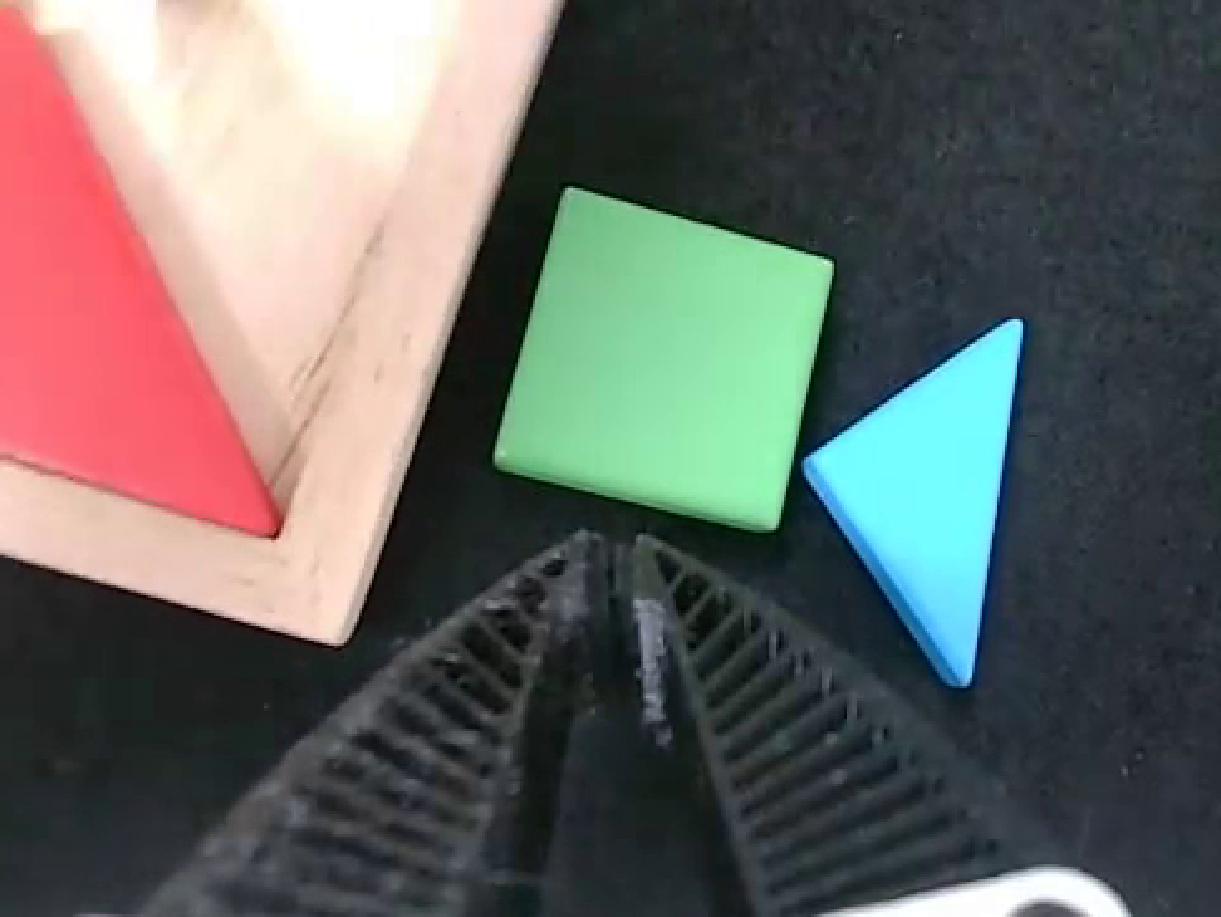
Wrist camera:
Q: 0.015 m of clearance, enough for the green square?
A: No.
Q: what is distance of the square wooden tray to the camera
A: 0.149 m.
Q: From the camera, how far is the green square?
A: 0.144 m.
